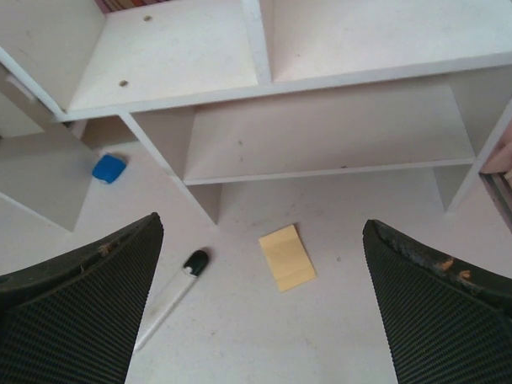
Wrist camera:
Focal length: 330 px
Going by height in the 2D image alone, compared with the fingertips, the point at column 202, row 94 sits higher.
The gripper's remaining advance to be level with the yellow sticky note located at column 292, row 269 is 108 millimeters.
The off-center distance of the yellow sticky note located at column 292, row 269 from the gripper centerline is 35 millimeters to the right.
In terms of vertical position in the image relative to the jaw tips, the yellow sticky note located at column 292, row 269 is further down.
